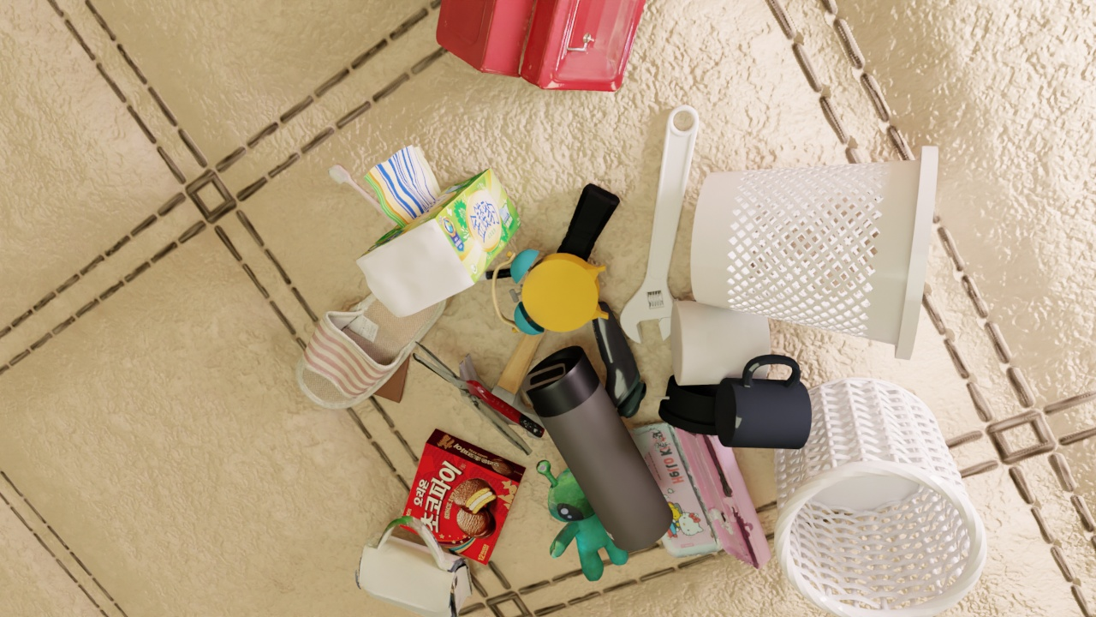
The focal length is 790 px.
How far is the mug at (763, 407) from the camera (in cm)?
79.9
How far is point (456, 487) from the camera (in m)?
1.048
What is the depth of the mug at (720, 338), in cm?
86.3
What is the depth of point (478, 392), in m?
0.941
